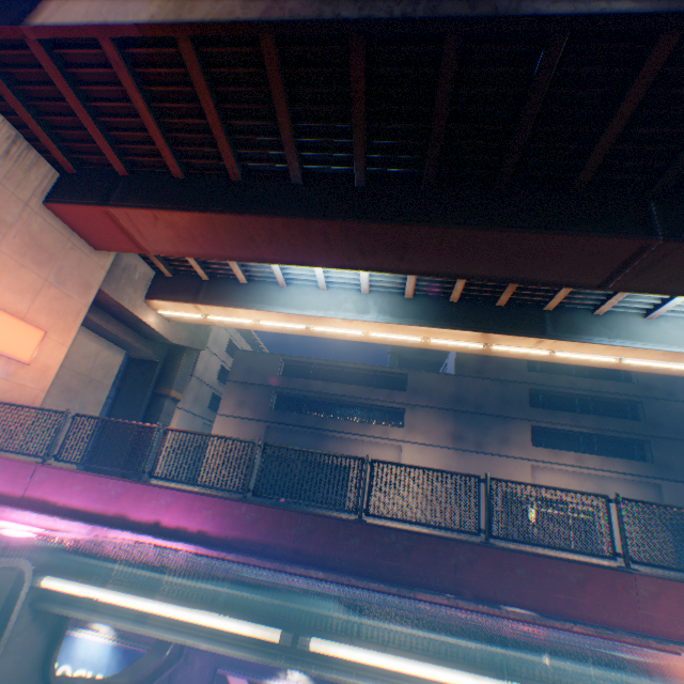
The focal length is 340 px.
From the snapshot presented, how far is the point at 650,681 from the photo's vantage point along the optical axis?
2.42 metres

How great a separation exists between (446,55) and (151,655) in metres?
11.0

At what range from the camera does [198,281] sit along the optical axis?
15086mm

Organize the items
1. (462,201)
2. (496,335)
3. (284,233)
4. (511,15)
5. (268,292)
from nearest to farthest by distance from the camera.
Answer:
(511,15), (462,201), (284,233), (496,335), (268,292)

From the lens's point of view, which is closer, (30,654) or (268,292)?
(30,654)

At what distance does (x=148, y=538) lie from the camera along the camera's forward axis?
262 inches

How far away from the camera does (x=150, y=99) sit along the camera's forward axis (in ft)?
27.4

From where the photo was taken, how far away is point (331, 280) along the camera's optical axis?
14047 millimetres

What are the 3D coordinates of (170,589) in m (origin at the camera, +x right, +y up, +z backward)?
(-1.51, -2.18, -3.01)

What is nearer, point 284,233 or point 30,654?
point 30,654

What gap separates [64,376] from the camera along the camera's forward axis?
14.4m

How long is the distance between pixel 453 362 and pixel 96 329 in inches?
994

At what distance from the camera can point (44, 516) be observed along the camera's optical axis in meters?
6.97

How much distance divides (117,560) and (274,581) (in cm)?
317

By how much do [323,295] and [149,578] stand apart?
11951 millimetres

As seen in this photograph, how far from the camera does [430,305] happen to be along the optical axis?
13.7 meters

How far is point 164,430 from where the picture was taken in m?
8.23

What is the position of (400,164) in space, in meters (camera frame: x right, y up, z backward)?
(1.50, 4.59, -8.83)

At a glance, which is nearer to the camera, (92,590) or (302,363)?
(92,590)

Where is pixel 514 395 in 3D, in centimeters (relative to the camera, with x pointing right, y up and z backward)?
(1397, -437, -2769)

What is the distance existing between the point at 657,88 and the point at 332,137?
6.56 m

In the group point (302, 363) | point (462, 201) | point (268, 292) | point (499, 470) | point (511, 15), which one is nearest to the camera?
point (511, 15)

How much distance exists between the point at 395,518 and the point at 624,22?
9725 millimetres
